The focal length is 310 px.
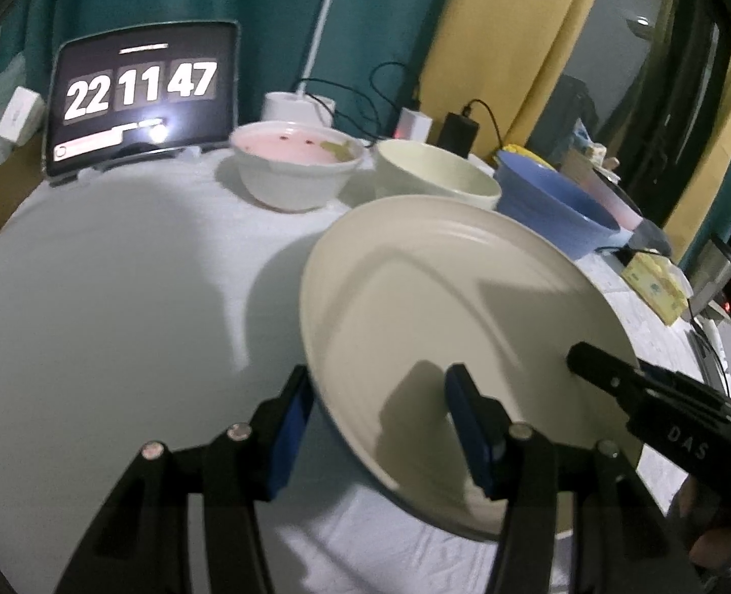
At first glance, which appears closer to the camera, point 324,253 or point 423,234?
point 324,253

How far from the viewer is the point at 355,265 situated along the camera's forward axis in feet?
0.505

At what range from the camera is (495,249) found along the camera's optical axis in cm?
19.8

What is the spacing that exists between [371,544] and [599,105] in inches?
57.56

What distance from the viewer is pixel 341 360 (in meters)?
0.121

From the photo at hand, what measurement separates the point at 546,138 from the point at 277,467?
1162mm

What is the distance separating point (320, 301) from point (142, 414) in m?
0.104

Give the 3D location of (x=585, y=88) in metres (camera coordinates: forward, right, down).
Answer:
(0.733, 0.802, -0.770)

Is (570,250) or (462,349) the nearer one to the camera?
(462,349)

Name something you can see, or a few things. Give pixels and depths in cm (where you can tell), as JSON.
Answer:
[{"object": "large cream plate", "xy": [455, 312], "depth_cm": 16.4}, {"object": "cream bowl", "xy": [435, 175]}]

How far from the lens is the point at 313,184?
225 millimetres

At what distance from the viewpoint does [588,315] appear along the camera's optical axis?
0.547 feet

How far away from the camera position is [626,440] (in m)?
0.103

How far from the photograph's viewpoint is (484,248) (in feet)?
0.645

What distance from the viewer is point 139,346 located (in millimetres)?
134

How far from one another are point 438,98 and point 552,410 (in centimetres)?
44.2

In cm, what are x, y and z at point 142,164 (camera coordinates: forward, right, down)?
(26.1, -25.3, -14.8)

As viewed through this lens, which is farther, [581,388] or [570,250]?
[570,250]
